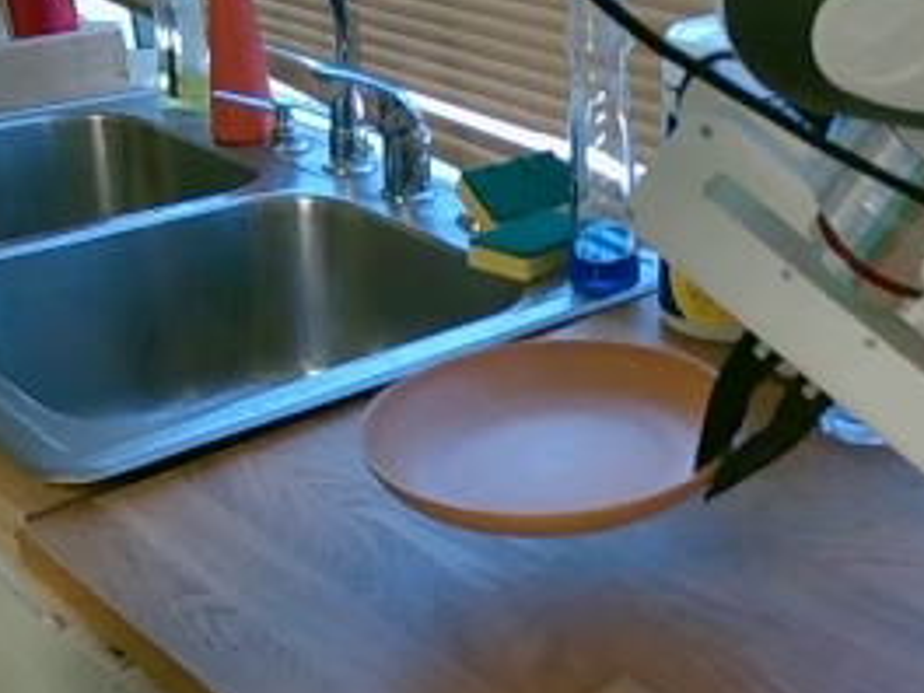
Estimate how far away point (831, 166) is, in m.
0.522
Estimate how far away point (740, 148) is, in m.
0.552
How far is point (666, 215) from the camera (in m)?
0.586
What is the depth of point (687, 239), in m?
0.586
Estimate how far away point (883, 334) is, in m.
0.561
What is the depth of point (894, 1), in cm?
40.9
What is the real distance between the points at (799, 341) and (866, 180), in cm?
9.1
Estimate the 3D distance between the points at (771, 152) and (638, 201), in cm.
6.8
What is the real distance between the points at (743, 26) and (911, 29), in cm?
5.1
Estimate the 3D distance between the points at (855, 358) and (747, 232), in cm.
6.8
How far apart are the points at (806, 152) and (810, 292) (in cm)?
5.5
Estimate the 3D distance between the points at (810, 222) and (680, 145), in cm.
6.3
